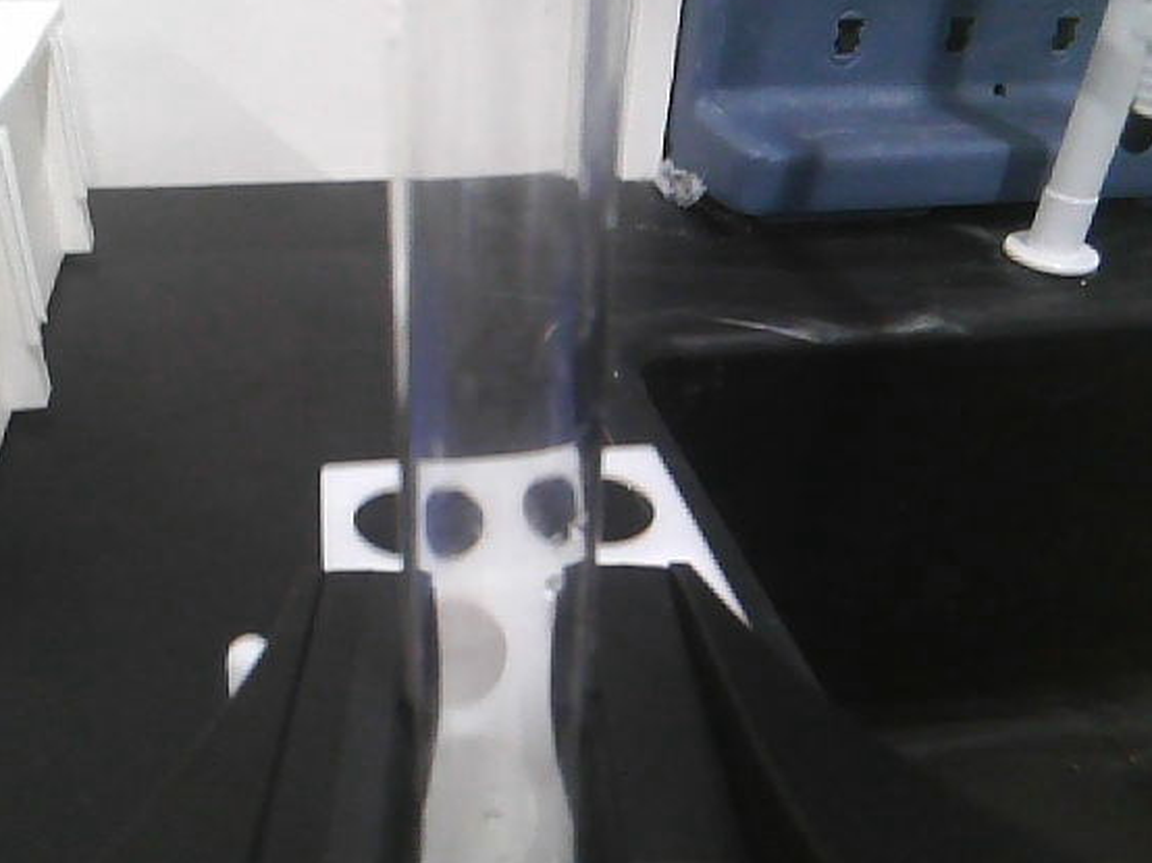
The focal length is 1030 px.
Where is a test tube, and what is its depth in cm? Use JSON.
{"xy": [510, 23], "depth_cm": 8.2}
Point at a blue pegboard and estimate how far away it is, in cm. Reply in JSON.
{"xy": [884, 55], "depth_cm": 59.2}
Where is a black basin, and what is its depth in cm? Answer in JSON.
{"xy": [940, 504], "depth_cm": 51.6}
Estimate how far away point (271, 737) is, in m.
0.084
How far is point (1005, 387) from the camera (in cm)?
48.3
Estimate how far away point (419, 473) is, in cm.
9.4
